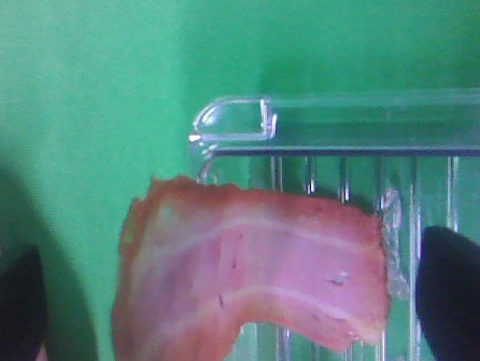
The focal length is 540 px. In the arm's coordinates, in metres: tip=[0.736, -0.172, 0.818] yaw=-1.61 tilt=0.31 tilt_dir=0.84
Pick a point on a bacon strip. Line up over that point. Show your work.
Bacon strip: at (216, 259)
Spot straight below the gripper: (254, 212)
Offset right in the picture ≈ -0.005 m
Offset up in the picture ≈ -0.004 m
Picture right, in the arm's axes = (cos(yaw), sin(yaw)) = (cos(-1.61), sin(-1.61)) = (-0.039, -0.999)
Picture up, in the arm's axes = (-sin(yaw), cos(yaw)) = (0.999, -0.039)
Move = offset right * picture right + offset up * picture up = -0.005 * (-0.039, -0.999) + (-0.004) * (0.999, -0.039) = (-0.004, 0.005) m
Goal = tip + move = (0.736, -0.172) + (-0.004, 0.005) = (0.732, -0.167) m
Length of the move = sqrt((-0.004)^2 + 0.005^2) = 0.006 m
Lined up before moving (within 0.02 m)? 0.006 < 0.02, so yes
